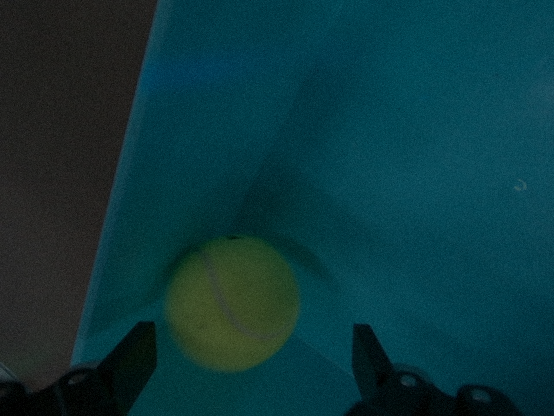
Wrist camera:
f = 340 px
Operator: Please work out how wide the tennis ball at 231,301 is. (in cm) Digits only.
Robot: 6.4
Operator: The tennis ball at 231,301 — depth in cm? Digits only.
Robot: 14.7
